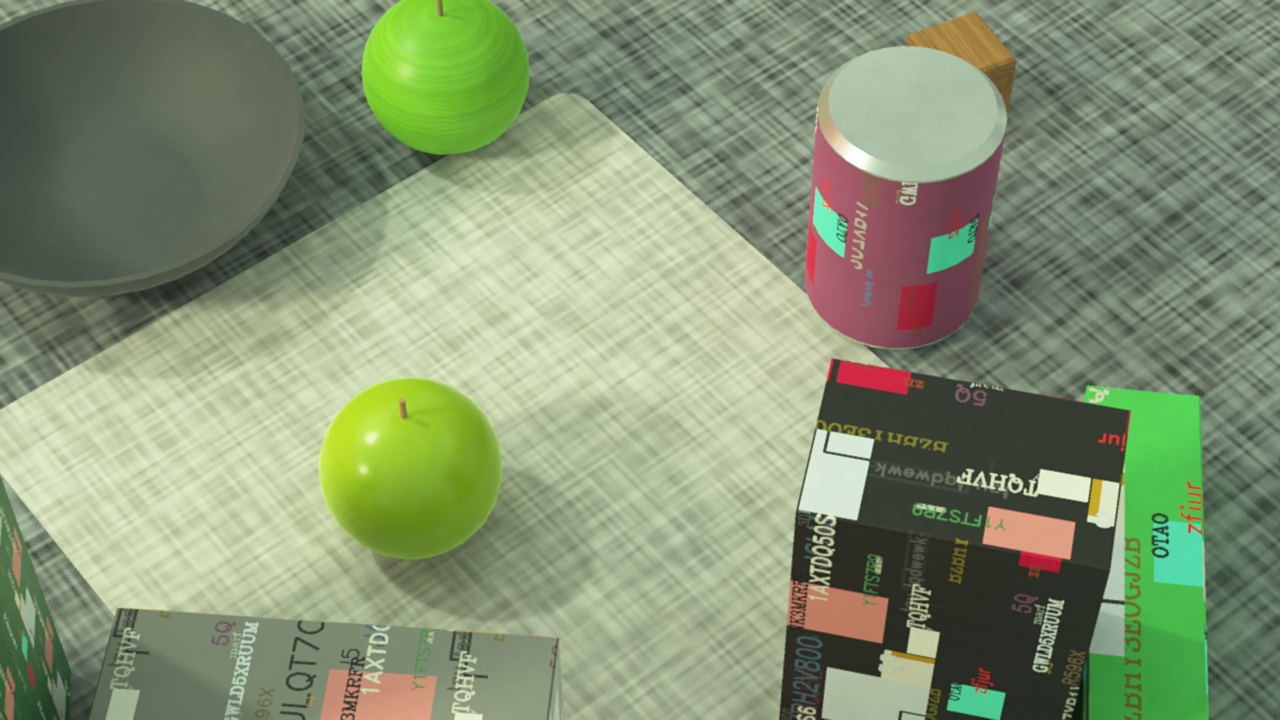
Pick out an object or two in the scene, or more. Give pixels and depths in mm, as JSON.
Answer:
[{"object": "can", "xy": [902, 195], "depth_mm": 918}, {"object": "box", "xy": [948, 549], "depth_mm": 754}]

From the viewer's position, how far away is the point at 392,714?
82.1 cm

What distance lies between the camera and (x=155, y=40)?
1.072 metres

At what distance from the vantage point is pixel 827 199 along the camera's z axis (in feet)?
3.106

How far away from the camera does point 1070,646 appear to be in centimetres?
78.0

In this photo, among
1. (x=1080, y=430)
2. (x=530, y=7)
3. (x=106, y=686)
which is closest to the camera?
(x=1080, y=430)

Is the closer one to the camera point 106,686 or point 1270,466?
point 106,686

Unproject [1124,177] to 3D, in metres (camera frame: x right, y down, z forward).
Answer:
(0.215, -0.081, 1.058)

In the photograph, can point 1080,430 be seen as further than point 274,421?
No

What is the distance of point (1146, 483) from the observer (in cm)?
90.8

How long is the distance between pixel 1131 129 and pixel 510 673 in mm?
421

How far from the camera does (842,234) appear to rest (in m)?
0.951

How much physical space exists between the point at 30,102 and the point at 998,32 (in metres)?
0.445

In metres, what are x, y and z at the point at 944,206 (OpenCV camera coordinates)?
(0.118, -0.060, 0.925)

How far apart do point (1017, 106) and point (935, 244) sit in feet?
0.557

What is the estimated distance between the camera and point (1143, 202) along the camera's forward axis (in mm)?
1048

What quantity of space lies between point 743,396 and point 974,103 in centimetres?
15.3

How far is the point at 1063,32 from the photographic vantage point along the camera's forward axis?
1.116 metres
